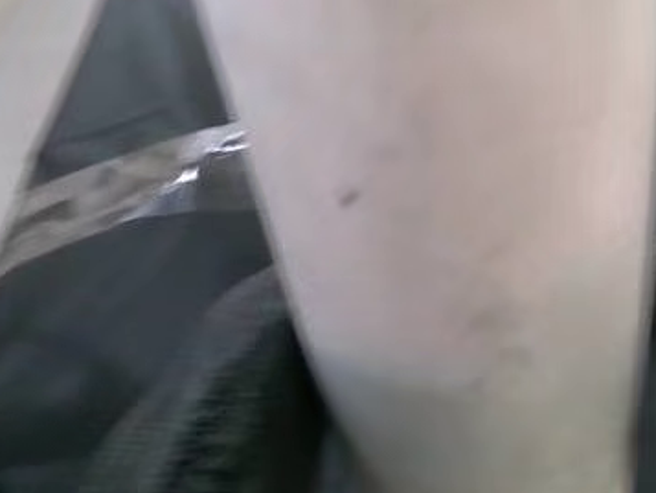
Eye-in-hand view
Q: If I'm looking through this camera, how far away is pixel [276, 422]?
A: 6.9 cm
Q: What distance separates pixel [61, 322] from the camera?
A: 30.5 cm
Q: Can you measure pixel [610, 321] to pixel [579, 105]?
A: 2.1 cm
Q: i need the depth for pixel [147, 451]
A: 6.6 cm
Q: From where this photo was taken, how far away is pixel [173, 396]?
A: 6.9 cm
